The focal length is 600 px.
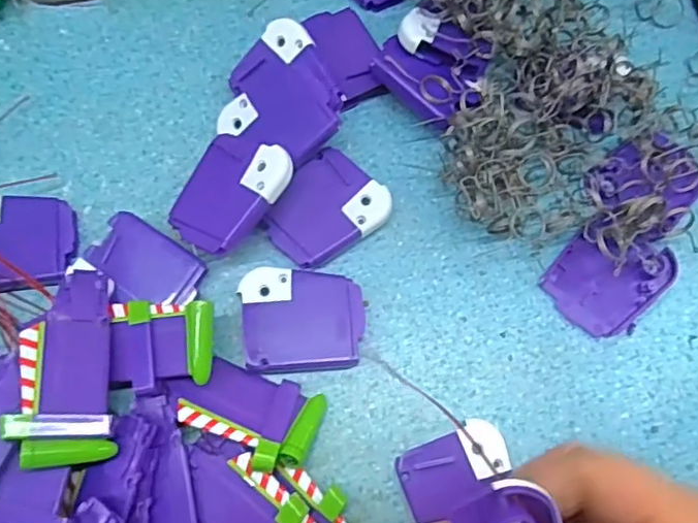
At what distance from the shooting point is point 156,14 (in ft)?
1.18

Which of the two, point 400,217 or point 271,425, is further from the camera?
point 400,217

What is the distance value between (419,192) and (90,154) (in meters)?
0.19

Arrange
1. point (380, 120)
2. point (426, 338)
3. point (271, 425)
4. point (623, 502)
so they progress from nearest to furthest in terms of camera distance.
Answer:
point (623, 502)
point (271, 425)
point (426, 338)
point (380, 120)

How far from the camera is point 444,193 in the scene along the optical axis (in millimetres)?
332

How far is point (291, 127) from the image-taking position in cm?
31.2

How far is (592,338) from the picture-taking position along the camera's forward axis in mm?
311

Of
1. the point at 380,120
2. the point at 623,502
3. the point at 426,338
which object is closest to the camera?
the point at 623,502

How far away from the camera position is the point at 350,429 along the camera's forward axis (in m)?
0.30

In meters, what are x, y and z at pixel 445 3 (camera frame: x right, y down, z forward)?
(0.053, -0.141, 0.327)

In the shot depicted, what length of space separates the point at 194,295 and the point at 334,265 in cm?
7.4

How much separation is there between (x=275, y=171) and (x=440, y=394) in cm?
13.9

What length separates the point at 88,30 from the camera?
0.35m

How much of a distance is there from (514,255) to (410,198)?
0.210 ft

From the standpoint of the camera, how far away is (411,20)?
32.9 centimetres

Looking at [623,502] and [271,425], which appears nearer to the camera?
[623,502]

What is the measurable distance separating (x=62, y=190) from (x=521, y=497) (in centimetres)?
27.5

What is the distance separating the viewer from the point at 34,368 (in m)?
0.26

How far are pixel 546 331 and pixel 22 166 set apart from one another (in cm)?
29.9

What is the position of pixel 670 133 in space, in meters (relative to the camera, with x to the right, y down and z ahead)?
(0.181, -0.072, 0.339)

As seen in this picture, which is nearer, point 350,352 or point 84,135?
point 350,352

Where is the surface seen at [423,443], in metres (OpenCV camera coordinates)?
(0.036, 0.089, 0.294)

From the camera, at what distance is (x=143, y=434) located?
0.883ft
